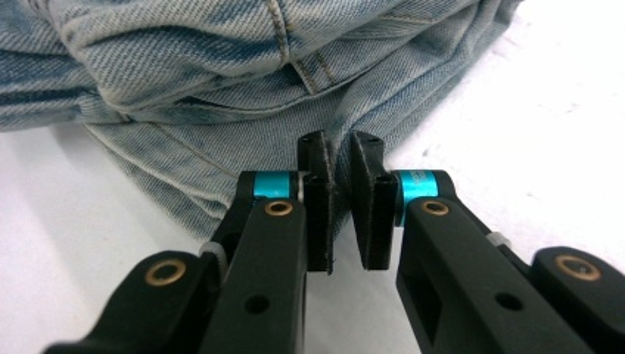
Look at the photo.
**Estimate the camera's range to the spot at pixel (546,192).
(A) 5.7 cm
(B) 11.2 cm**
(B)

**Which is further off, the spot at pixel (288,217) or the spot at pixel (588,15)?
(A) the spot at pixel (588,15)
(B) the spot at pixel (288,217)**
(A)

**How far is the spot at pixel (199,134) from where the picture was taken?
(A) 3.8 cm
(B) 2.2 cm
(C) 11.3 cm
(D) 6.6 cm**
(C)

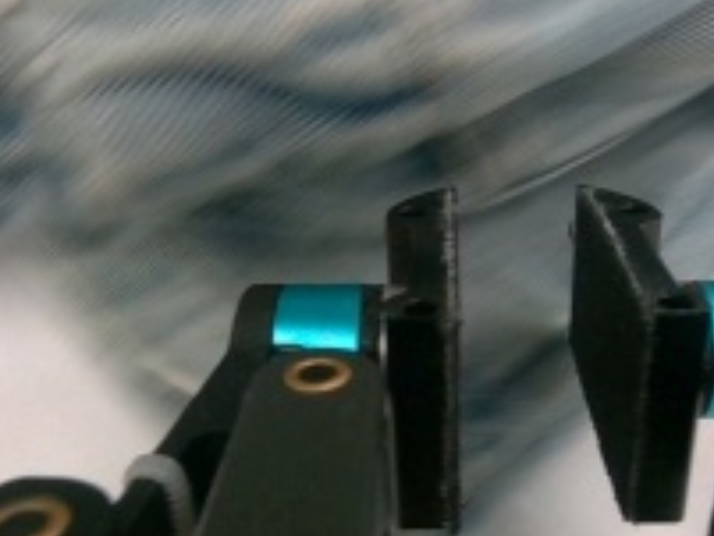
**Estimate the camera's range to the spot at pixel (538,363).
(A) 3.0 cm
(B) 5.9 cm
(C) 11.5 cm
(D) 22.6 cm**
(C)

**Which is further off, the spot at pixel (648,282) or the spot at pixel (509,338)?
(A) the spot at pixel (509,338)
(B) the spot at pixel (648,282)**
(A)

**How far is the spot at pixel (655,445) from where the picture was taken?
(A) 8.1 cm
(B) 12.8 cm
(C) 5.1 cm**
(A)

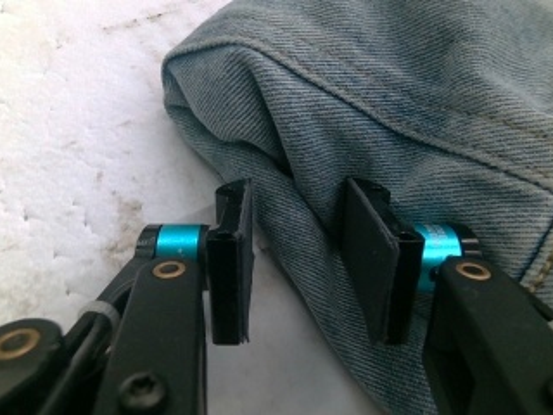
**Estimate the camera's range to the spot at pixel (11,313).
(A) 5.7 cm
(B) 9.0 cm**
(B)

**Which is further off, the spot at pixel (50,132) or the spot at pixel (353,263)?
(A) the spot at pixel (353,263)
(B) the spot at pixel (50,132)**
(B)

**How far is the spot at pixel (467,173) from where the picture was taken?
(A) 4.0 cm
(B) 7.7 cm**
(B)

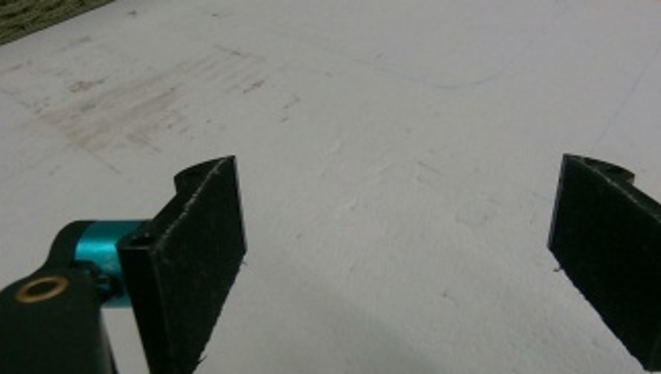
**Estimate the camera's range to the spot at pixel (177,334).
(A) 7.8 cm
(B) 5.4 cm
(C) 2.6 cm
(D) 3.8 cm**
(A)

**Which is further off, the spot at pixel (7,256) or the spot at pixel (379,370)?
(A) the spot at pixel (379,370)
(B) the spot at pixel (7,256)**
(B)

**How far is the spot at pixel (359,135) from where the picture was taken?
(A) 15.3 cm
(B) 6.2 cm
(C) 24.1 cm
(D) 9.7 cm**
(C)

